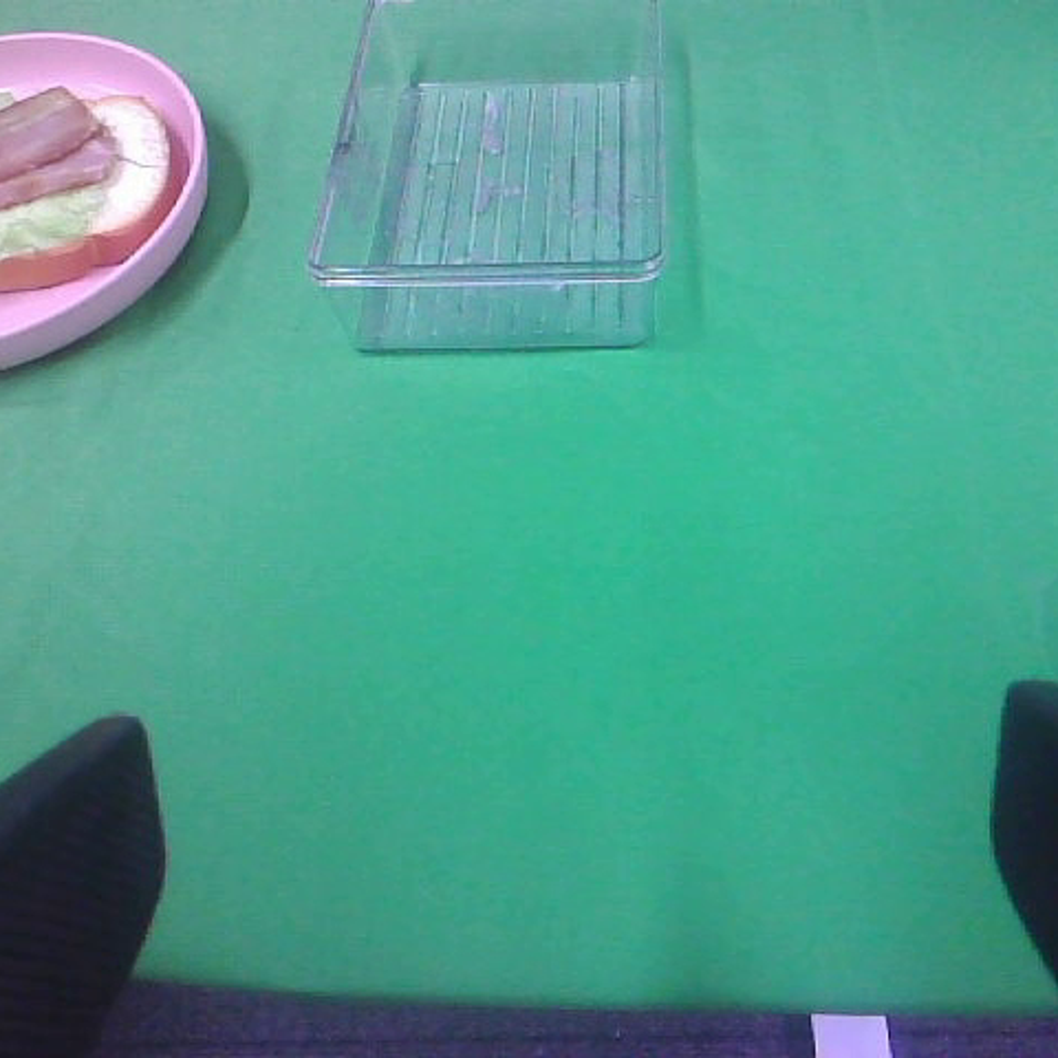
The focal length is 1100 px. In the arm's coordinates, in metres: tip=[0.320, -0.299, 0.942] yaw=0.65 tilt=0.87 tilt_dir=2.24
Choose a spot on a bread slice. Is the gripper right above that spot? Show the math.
Bread slice: pixel (135, 208)
Spot straight below the gripper: (554, 973)
Error right in the image: about -0.177 m
Error up in the image: about 0.298 m
Image right, in the arm's axes = (cos(yaw), sin(yaw)) = (cos(0.65), sin(0.65)) = (0.796, 0.605)
Image up, in the arm's axes = (-sin(yaw), cos(yaw)) = (-0.605, 0.796)
Move = error right * image right + error up * image up = -0.177 * (0.796, 0.605) + 0.298 * (-0.605, 0.796) = (-0.321, 0.130) m
Goal = tip + move = (0.320, -0.299) + (-0.321, 0.130) = (-0.001, -0.169) m
Length of the move = sqrt((-0.321)^2 + 0.130^2) = 0.346 m
Lined up (within 0.02 m)? 0.346 >= 0.02, so no
